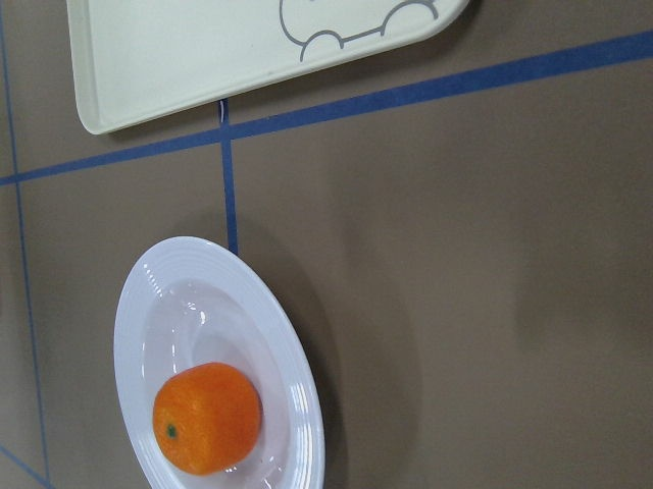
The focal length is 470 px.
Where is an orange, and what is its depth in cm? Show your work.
Position in the image: (207, 406)
Opposite edges: (155, 436), (259, 401)
Size in pixels = sqrt((259 - 155)^2 + (436 - 401)^2) = 110 px
True size: about 6.9 cm
Depth = focal length * true size / size in pixels = 470 * 6.9 / 110 = 29.5 cm
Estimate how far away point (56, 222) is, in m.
0.52
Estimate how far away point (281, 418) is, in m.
0.31
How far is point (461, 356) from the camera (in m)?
0.24
